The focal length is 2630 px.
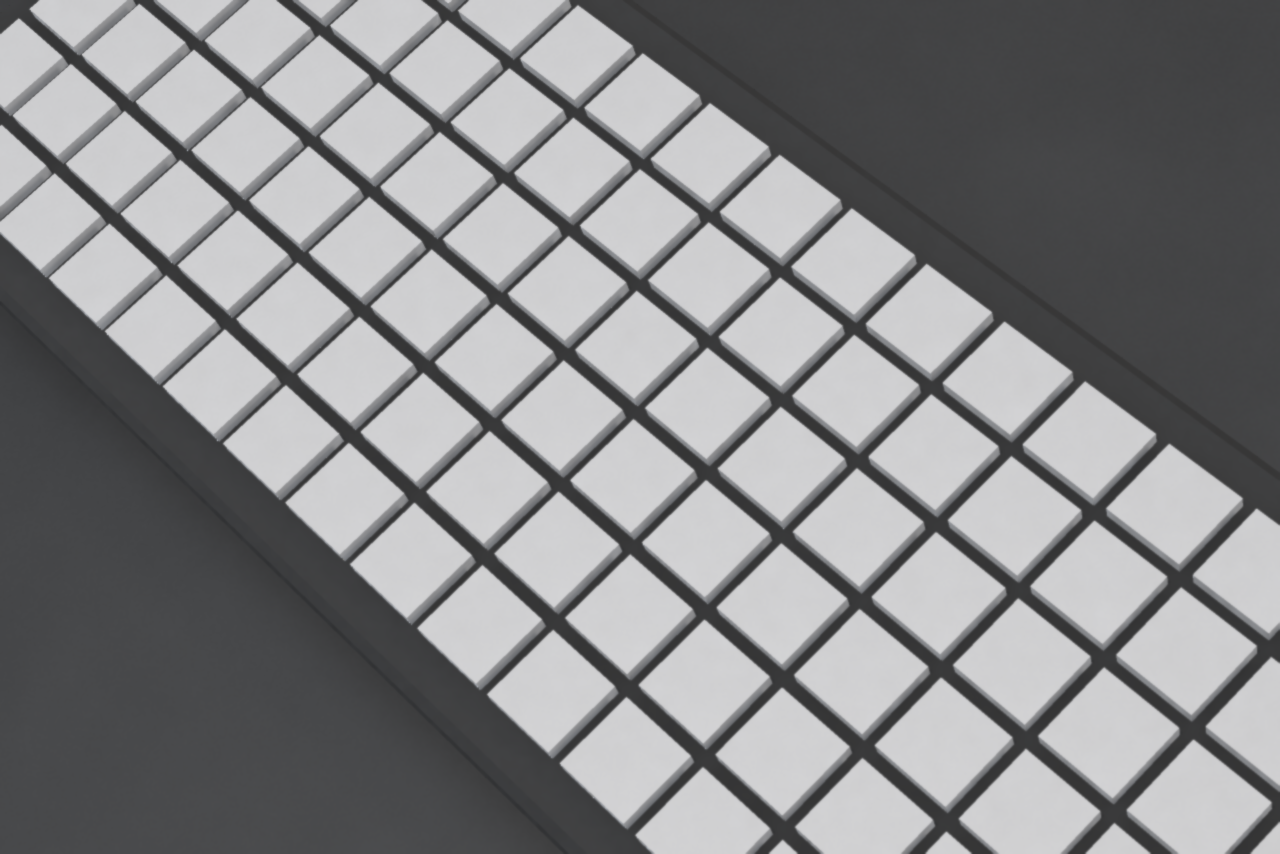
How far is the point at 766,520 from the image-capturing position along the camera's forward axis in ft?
1.516

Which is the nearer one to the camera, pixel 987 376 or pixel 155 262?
pixel 987 376

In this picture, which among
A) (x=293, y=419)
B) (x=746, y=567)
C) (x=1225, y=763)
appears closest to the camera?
(x=1225, y=763)

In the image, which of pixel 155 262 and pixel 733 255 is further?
pixel 155 262

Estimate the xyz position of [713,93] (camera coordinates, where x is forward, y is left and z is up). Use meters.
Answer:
(0.507, -0.014, 0.064)

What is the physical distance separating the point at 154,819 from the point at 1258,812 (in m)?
0.196

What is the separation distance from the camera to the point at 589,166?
1.646ft

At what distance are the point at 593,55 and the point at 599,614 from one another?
0.120 metres

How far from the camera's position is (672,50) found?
51.4 cm

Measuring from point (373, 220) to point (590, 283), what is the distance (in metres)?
0.047

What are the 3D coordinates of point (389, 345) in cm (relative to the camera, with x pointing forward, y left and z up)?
(49.2, 4.7, 1.5)

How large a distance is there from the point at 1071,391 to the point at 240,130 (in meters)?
0.176

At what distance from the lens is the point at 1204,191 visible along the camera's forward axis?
0.490m

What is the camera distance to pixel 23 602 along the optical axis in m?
0.504

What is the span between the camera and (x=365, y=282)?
0.500 m

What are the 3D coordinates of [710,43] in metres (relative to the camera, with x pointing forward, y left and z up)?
(0.530, -0.014, 0.077)

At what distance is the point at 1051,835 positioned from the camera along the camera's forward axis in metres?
0.421

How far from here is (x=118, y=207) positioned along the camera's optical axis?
1.718 ft

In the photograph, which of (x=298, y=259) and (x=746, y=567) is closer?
(x=746, y=567)

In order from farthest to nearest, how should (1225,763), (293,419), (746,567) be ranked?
(293,419), (746,567), (1225,763)

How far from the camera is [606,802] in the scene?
441mm

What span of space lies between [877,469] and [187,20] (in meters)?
0.181

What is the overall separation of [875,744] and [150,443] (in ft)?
0.505
